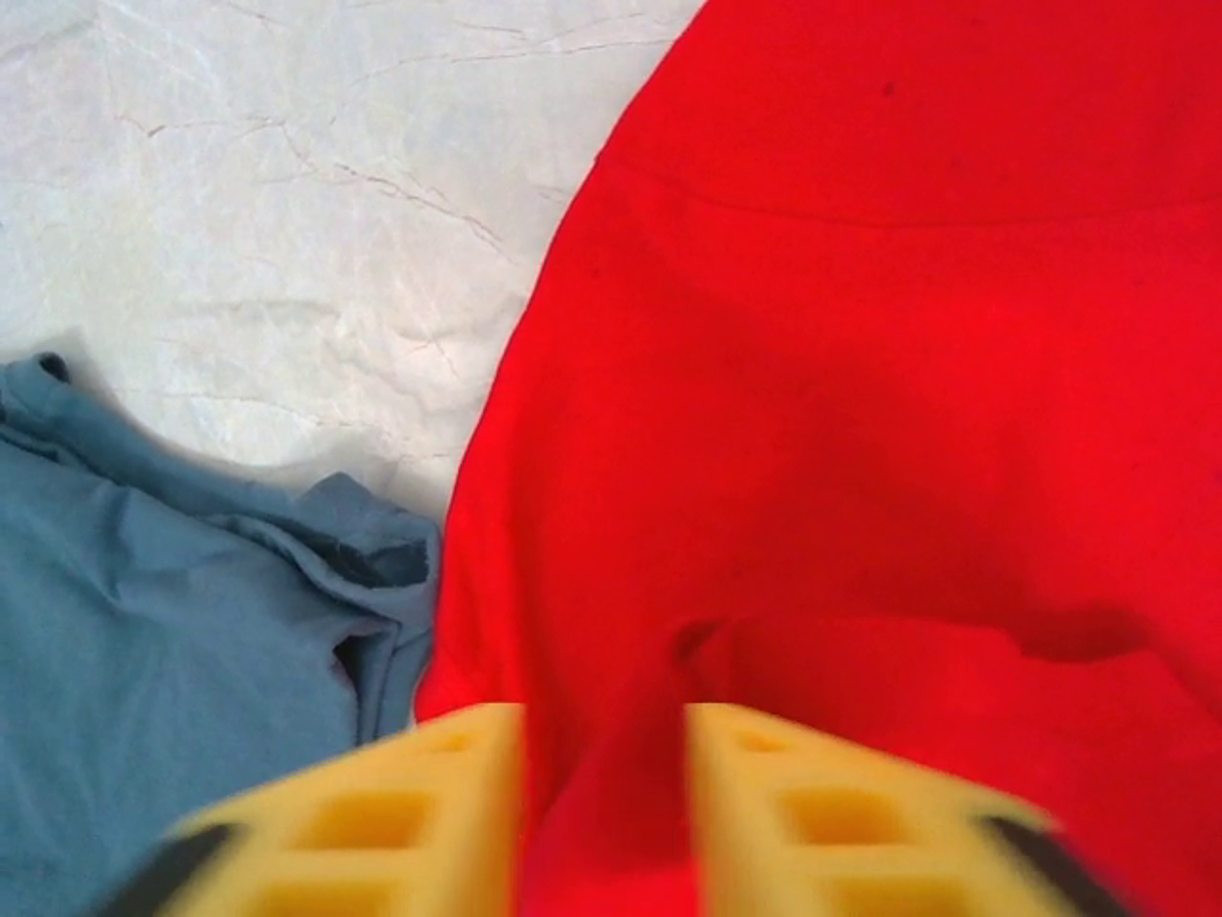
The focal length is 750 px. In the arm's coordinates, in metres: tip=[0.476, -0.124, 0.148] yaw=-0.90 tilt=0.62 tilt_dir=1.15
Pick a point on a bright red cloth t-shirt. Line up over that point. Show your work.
Bright red cloth t-shirt: at (846, 449)
Going straight down, the gripper lands at: (744, 618)
Gap right in the image: about 0.029 m
Gap up in the image: about 0.048 m
Image right, in the arm's axes = (cos(yaw), sin(yaw)) = (cos(-0.90), sin(-0.90)) = (0.622, -0.783)
Image up, in the arm's axes = (-sin(yaw), cos(yaw)) = (0.783, 0.622)
Move = gap right * image right + gap up * image up = 0.029 * (0.622, -0.783) + 0.048 * (0.783, 0.622) = (0.056, 0.007) m
Target = tip + move = (0.476, -0.124) + (0.056, 0.007) = (0.532, -0.117) m
Length of the move = sqrt(0.056^2 + 0.007^2) = 0.056 m
Lined up before moving (within 0.02 m)? 0.056 >= 0.02, so no
